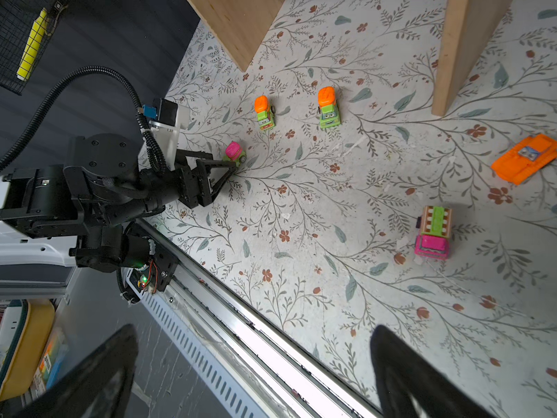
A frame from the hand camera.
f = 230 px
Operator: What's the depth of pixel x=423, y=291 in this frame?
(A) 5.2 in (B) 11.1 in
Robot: B
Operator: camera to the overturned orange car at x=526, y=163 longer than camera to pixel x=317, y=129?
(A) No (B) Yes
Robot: A
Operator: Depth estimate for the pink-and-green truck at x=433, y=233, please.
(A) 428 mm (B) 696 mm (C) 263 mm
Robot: C
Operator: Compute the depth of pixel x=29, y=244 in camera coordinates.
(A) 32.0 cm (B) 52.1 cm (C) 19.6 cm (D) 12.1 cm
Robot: A
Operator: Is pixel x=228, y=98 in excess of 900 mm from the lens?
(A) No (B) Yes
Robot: A
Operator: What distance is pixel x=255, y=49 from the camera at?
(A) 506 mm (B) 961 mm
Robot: A
